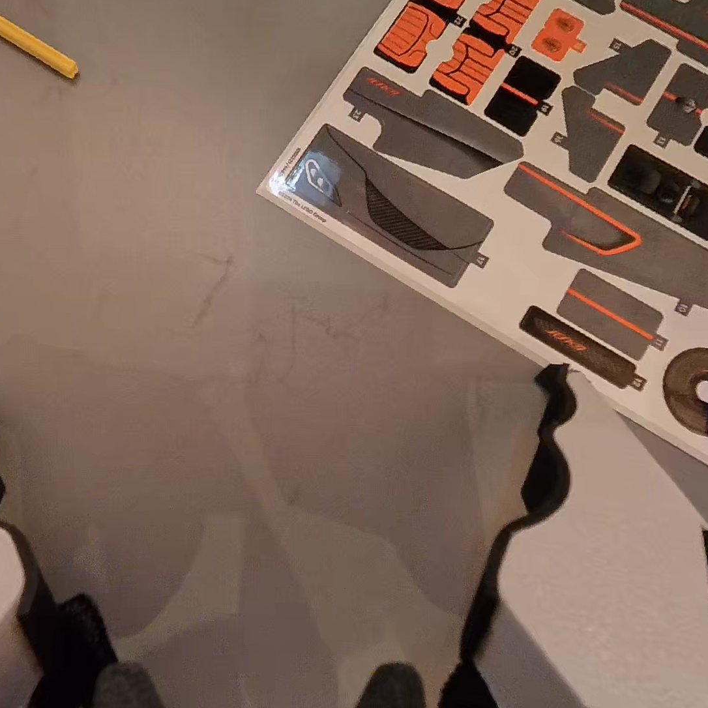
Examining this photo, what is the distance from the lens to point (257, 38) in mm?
162

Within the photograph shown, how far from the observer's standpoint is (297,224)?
0.150 meters

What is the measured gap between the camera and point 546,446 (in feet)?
0.338

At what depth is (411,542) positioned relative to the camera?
13.4 cm

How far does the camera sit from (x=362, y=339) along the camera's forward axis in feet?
0.476

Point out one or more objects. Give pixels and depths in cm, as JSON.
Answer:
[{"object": "sticker sheet", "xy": [620, 121], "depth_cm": 17.4}]

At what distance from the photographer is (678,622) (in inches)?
2.82

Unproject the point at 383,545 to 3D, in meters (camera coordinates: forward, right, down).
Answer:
(0.133, 0.006, 0.049)

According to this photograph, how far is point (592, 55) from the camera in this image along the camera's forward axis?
0.178 metres

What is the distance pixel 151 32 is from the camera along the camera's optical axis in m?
0.157
